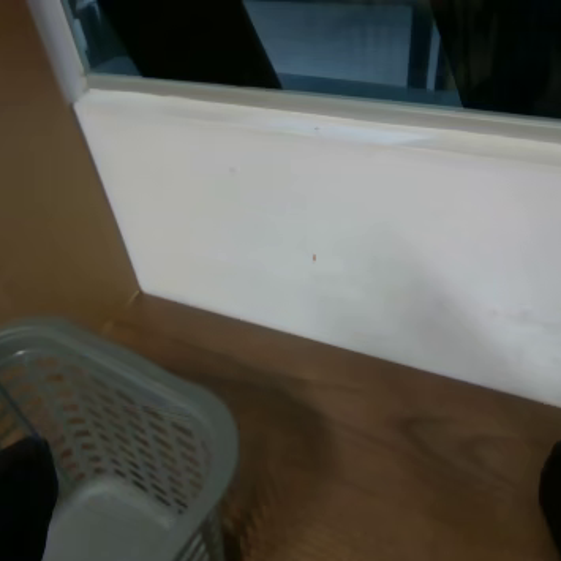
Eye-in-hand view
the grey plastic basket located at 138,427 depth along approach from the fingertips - 31.8 cm.
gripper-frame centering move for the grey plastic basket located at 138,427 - 15.4 cm left; 27.3 cm down.
